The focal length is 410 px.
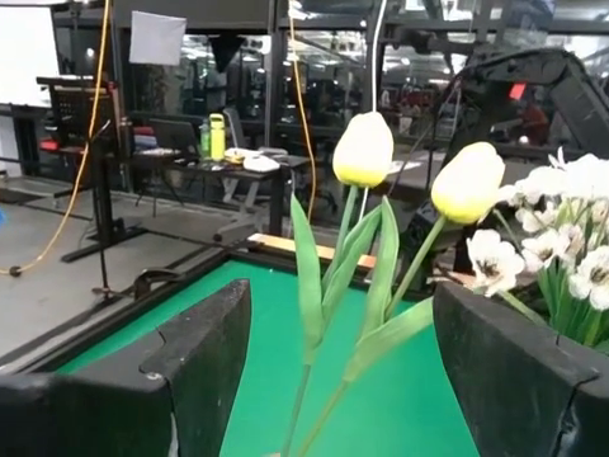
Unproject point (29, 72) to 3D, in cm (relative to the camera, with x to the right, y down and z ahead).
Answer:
(-227.5, -128.6, 337.6)

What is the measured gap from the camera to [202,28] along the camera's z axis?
3170 millimetres

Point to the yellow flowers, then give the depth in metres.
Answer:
[364, 150], 0.245 metres

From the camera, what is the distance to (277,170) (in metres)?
2.072

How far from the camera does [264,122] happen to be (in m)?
3.406

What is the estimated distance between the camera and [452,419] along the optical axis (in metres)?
0.447

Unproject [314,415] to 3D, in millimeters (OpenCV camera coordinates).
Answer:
(10, 202, 440)

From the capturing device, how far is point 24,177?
4.063m

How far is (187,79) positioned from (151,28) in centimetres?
52.2

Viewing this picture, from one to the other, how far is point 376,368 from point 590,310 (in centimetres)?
29.9

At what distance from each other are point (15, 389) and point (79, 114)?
8.159ft

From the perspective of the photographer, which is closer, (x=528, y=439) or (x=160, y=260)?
(x=528, y=439)

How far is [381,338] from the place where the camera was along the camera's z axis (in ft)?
0.817

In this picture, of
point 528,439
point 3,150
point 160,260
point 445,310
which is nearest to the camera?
point 528,439

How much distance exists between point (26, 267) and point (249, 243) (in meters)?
2.321

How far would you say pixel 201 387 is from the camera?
6.9 centimetres

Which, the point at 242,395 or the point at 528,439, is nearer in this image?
the point at 528,439

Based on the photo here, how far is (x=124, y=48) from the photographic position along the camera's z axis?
10.816 feet
